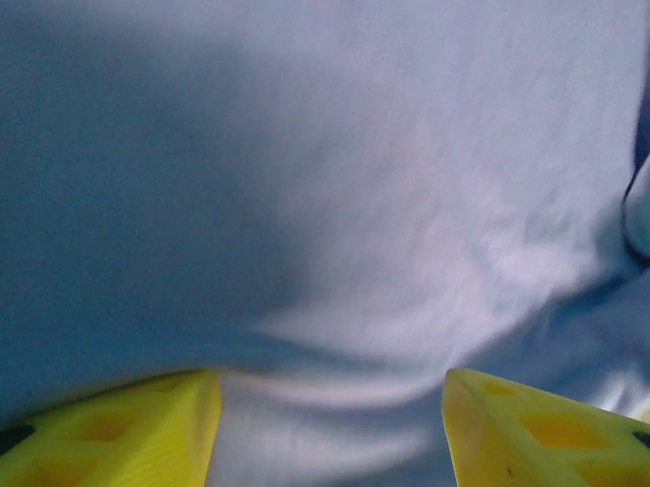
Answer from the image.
The distance between the lens and the point at (446,51) is 14.1 cm.
With the point at (237,27) set to zero depth, the point at (341,151) sits at 2.0 cm.
Between the point at (179,422) and the point at (321,161), the object deeper in the scene is the point at (321,161).
